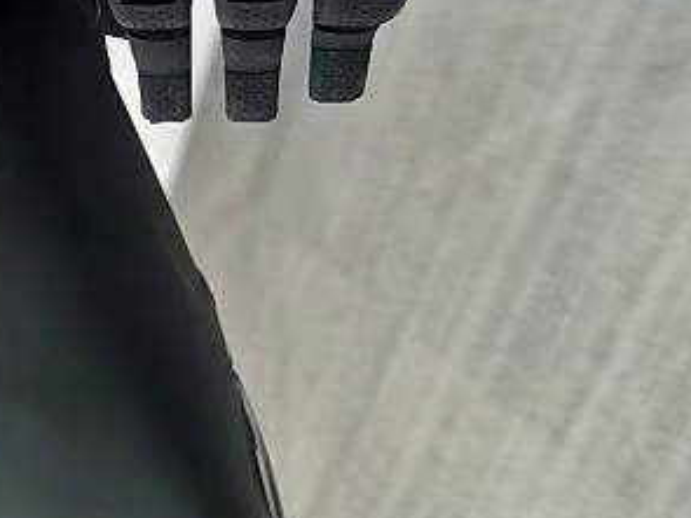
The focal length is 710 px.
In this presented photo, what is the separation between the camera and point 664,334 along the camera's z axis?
0.774m

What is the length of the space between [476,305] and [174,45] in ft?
2.696

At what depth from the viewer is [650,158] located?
2.579ft

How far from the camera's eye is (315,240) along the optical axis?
1.158 metres

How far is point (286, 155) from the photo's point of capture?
1.223 m

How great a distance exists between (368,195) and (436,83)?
19.3 centimetres

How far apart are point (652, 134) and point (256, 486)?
0.781 meters

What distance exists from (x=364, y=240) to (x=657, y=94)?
0.433 meters

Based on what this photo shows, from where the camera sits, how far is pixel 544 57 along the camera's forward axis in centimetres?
87.3

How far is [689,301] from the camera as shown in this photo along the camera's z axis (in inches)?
29.76

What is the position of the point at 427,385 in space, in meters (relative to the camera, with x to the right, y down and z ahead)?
(0.099, 0.161, 0.983)

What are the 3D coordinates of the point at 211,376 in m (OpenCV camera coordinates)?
(-0.015, 0.014, 0.082)

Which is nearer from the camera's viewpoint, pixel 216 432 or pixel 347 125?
pixel 216 432

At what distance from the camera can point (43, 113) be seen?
2.20 inches

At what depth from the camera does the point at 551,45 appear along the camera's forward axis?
2.839 feet

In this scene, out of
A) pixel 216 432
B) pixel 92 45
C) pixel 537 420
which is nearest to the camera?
pixel 92 45

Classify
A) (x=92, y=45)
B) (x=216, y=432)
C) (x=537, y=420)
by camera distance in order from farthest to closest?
1. (x=537, y=420)
2. (x=216, y=432)
3. (x=92, y=45)

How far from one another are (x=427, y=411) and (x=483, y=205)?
0.906 ft

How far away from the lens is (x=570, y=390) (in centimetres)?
84.4

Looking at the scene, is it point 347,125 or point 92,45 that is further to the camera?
point 347,125

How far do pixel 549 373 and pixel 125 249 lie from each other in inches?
32.95

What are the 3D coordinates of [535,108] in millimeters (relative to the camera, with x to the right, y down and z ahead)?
(219, -178, 879)

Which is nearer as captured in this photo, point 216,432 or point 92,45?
point 92,45
